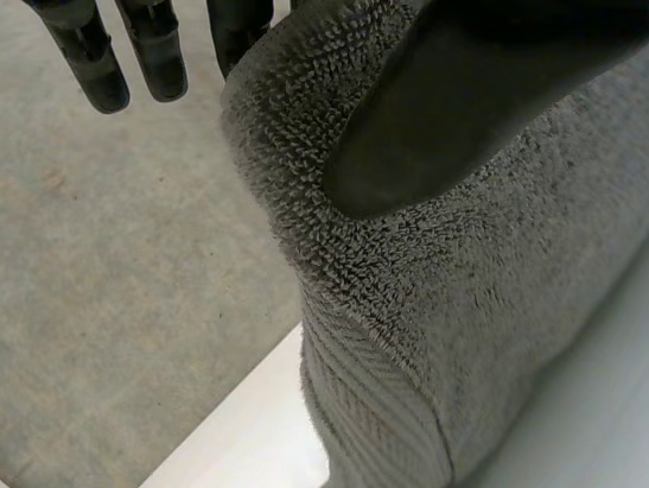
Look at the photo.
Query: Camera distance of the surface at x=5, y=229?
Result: 24.5 inches.
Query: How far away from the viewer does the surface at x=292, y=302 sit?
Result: 30.4 inches.
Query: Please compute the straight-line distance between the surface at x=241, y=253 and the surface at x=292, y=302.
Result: 4.6 inches.
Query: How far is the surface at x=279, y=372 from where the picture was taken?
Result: 26.2 inches.
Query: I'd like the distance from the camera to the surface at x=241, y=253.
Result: 29.2 inches.
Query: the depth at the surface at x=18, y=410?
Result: 24.7 inches.
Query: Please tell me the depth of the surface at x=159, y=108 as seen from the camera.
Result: 27.5 inches.
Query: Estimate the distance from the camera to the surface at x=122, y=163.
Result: 26.7 inches.
